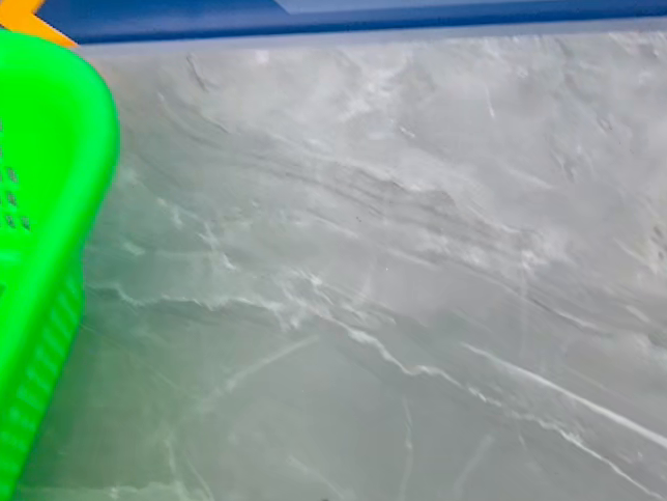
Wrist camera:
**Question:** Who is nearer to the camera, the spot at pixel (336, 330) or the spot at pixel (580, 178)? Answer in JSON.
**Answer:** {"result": "spot at pixel (336, 330)"}

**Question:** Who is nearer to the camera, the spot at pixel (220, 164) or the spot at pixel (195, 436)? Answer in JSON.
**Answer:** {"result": "spot at pixel (195, 436)"}

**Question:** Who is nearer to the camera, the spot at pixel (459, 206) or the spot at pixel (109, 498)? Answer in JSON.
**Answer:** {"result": "spot at pixel (109, 498)"}

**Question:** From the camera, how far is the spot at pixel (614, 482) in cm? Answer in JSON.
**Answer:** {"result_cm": 26.6}

